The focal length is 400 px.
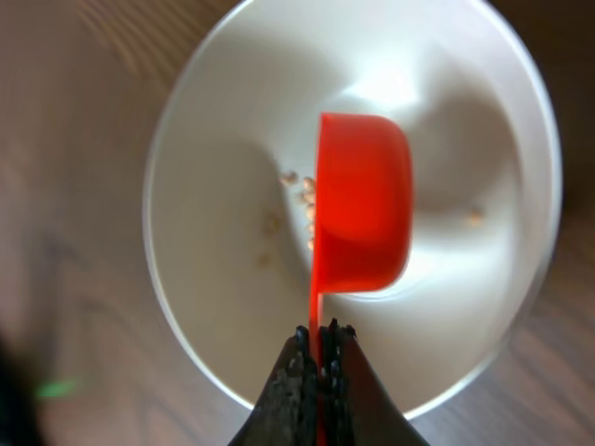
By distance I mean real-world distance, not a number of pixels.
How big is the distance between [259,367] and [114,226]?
26.7 centimetres

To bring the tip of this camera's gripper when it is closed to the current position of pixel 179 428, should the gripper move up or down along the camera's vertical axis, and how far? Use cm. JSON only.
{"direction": "down", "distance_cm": 12.8}

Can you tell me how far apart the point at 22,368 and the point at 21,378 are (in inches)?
0.47

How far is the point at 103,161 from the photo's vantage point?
0.395m

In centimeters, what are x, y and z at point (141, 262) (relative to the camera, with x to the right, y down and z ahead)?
(-13.5, 3.4, 35.5)

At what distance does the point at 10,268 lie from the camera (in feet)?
1.618

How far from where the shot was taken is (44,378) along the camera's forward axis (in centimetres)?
43.9

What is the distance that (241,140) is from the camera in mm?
214

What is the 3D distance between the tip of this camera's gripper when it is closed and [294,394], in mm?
24

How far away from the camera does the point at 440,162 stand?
0.177m

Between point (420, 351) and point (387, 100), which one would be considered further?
point (387, 100)

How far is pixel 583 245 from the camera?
7.06 inches

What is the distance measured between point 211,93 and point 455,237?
130mm

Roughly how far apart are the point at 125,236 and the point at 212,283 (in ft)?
0.682

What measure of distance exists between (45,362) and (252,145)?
383 millimetres

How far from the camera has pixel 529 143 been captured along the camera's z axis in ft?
0.359

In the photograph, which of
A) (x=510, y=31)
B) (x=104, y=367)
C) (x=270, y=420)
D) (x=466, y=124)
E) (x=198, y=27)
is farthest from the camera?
(x=104, y=367)

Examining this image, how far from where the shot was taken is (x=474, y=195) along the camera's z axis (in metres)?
0.167

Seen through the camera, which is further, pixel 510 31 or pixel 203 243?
pixel 203 243

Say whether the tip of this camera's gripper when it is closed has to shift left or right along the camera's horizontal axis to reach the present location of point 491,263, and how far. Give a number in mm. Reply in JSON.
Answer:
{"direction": "right", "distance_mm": 72}

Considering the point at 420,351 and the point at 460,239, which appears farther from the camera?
the point at 460,239

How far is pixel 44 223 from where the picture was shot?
1.493 ft

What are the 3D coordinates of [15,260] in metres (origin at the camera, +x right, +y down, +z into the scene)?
(-0.337, 0.045, 0.488)

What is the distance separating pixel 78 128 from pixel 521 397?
1.471 feet

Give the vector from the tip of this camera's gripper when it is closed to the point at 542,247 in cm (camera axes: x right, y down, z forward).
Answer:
(6.0, -2.8, 0.6)

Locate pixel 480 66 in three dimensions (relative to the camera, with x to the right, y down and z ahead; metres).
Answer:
(0.056, -0.048, 0.121)

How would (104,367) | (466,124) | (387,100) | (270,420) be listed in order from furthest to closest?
1. (104,367)
2. (387,100)
3. (466,124)
4. (270,420)
